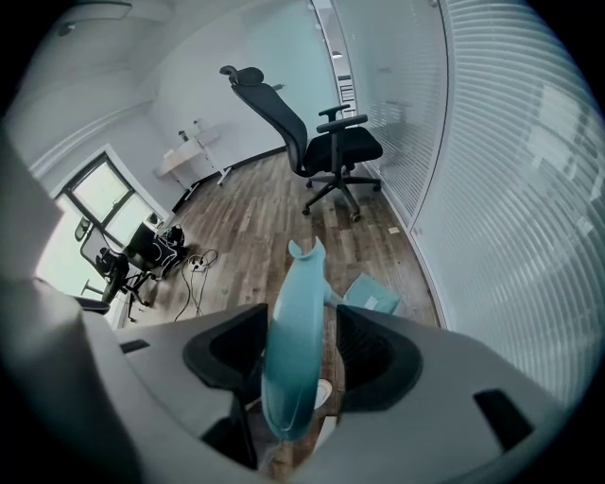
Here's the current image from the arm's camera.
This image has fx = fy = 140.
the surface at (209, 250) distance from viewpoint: 124.1 centimeters.
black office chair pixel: (326, 141)
